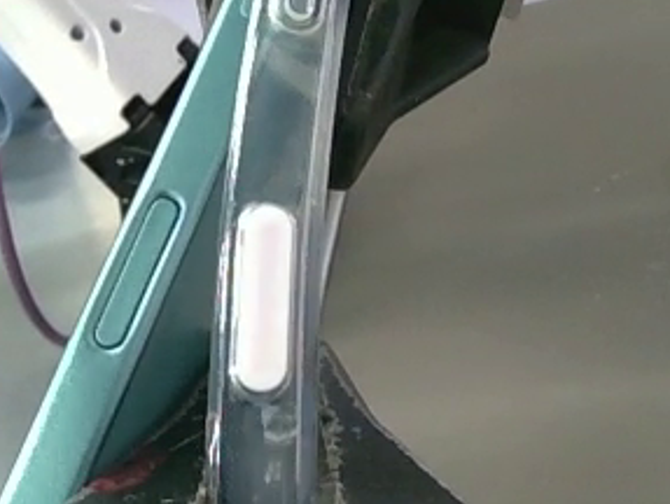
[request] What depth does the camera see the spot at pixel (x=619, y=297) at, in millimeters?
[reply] ~440 millimeters.
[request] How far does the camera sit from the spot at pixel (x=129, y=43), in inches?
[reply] ~16.4 inches.
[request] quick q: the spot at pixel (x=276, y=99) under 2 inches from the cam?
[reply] No.
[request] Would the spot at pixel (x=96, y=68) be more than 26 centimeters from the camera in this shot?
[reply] Yes.
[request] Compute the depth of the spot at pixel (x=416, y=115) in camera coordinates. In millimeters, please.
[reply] ~614 millimeters.
